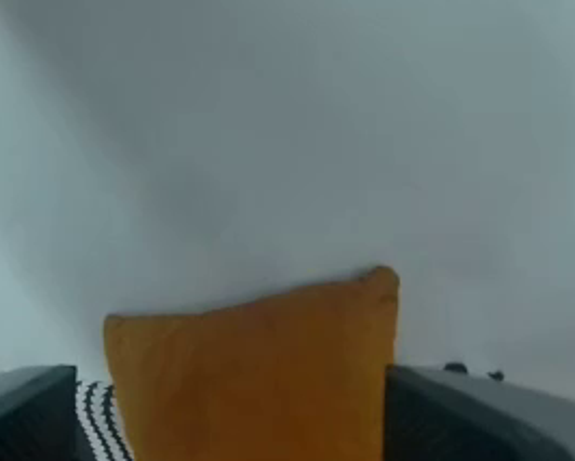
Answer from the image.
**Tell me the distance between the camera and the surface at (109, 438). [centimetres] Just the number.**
53.0

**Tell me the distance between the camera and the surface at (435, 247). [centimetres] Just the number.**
28.4

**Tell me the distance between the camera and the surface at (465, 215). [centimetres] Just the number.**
26.4

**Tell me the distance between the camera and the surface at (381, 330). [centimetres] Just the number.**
27.8

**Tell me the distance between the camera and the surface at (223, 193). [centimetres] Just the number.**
29.1

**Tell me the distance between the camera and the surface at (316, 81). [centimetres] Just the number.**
22.8

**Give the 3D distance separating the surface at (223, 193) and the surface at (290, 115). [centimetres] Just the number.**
9.4

